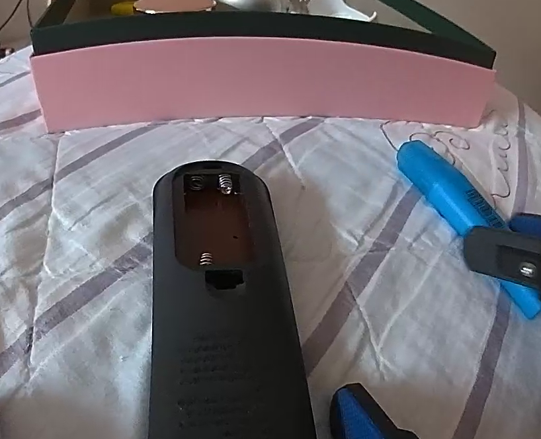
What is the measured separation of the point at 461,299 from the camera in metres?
0.146

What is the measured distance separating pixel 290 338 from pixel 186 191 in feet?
0.217

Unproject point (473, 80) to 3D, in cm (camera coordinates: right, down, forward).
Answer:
(13.9, -9.2, 23.5)

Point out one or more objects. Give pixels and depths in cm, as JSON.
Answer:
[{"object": "black remote", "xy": [226, 378], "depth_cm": 9.5}]

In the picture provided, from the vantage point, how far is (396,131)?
231 mm

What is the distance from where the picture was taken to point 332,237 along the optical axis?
0.517 feet

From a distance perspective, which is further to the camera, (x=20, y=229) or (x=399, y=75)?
(x=399, y=75)

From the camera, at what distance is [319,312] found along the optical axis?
13.2 cm

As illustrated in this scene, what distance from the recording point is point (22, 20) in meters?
0.983

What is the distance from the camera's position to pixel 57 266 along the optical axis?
4.96 inches

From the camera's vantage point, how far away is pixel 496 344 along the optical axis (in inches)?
5.22

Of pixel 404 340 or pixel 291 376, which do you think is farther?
pixel 404 340

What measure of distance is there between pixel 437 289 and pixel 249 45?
0.139 metres

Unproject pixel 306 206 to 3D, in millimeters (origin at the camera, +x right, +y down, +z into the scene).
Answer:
(15, -5, 168)

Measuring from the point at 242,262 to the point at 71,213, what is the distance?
0.074 m

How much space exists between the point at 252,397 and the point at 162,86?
6.22 inches

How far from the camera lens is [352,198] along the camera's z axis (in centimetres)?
17.7

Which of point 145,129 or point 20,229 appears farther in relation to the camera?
point 145,129
